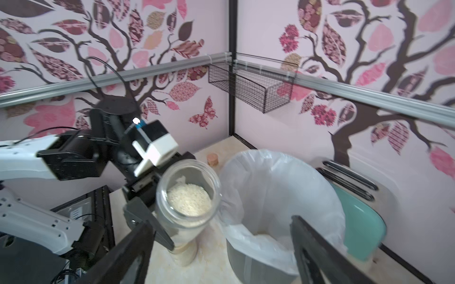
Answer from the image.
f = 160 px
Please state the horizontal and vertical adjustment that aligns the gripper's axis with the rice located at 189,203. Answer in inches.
Go 1.9 inches left and 3.7 inches down.

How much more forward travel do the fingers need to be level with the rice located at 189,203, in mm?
Roughly 102 millimeters.

